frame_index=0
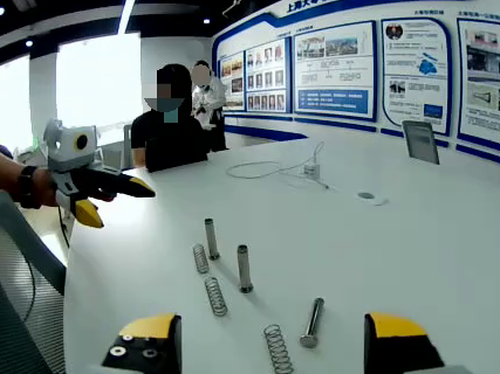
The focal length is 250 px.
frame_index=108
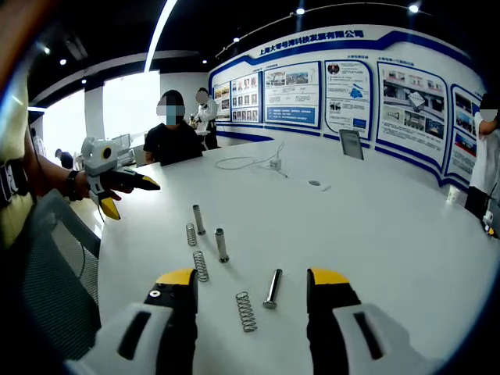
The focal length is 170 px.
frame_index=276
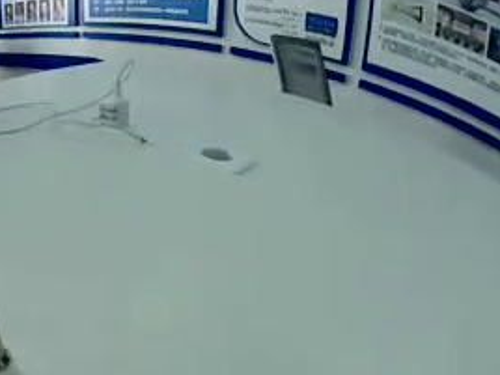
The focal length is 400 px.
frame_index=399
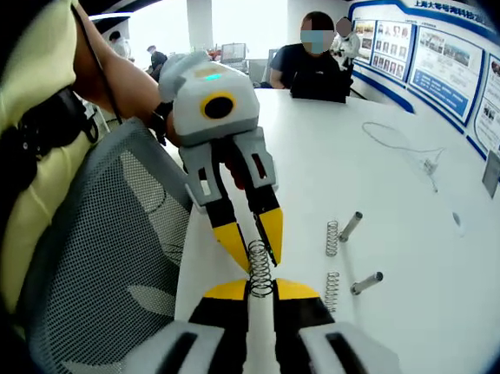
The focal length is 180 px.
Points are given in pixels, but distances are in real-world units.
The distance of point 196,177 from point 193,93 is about seven centimetres.
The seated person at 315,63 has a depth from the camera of eighty-one centimetres.
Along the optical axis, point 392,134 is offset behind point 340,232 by twenty-two centimetres.
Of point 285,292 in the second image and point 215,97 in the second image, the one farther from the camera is point 215,97 in the second image.
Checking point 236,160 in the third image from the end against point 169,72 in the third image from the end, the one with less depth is point 236,160 in the third image from the end.
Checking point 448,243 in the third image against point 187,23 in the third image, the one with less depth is point 448,243 in the third image.
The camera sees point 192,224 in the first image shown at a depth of forty-three centimetres.
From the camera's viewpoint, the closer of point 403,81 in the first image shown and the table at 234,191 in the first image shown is the table at 234,191 in the first image shown.
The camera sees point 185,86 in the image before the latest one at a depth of ninety centimetres.
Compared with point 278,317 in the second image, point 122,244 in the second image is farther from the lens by nine centimetres.
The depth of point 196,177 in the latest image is sixteen centimetres.
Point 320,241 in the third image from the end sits twenty-seven centimetres from the camera.
